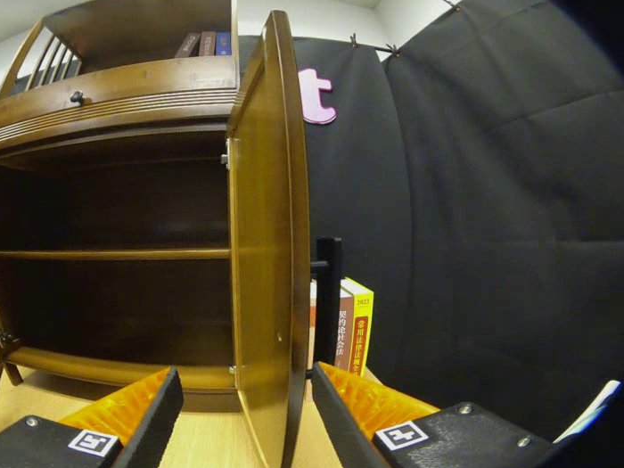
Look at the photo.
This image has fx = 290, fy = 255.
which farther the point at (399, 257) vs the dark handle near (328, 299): the point at (399, 257)
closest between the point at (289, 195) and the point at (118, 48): the point at (289, 195)
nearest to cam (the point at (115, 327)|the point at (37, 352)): the point at (37, 352)
